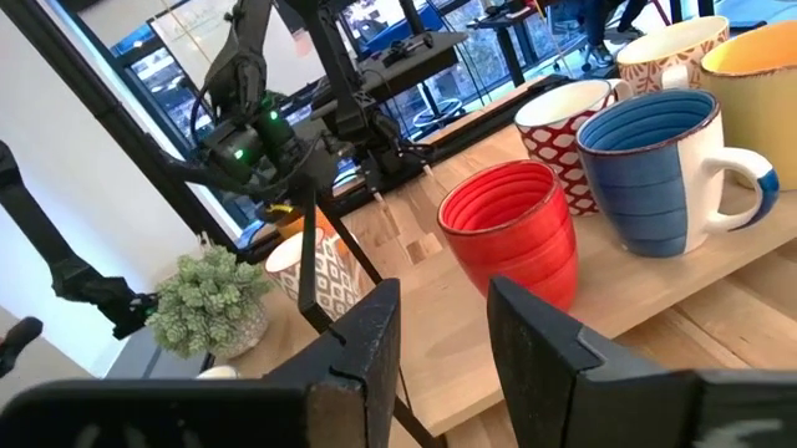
A laser rangefinder at the camera fires one pulse that strikes both the green spiky plant ball at pixel <208, 298> and the red mug at pixel <511, 187>. Does the reflection off the green spiky plant ball at pixel <208, 298> come back later? -> yes
In a re-render with exponential distance fog, which would show weaker contrast, the green spiky plant ball at pixel <208, 298> or the red mug at pixel <511, 187>? -> the green spiky plant ball
Turn the picture a quarter turn clockwise: would the green spiky plant ball at pixel <208, 298> be above or below the blue-rimmed mug at pixel <656, 157>? -> above
Should a gripper that must stay clear of the red mug at pixel <511, 187> avoid moving left from the green spiky plant ball at pixel <208, 298>, as seen by the camera? -> no
Is the red mug at pixel <511, 187>'s pixel column index in the image lower than the blue-rimmed mug at pixel <656, 157>'s? -> yes
